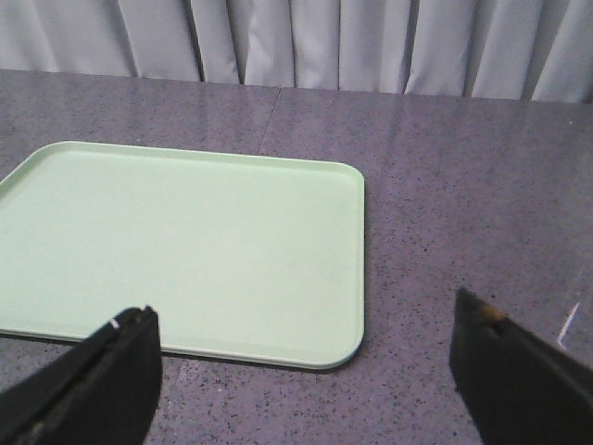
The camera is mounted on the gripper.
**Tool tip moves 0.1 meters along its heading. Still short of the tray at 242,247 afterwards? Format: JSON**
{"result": true}

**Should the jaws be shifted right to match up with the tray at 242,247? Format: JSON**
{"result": false}

